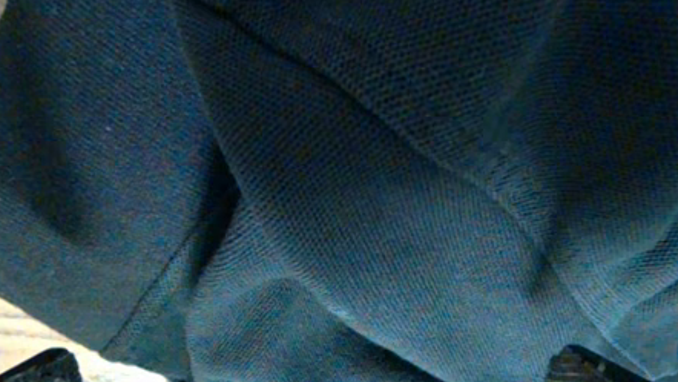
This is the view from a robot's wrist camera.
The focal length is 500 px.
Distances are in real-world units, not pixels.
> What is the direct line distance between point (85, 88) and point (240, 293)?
Just about 58mm.
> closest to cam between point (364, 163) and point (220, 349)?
Should be point (364, 163).
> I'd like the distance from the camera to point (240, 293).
Its depth is about 118mm.
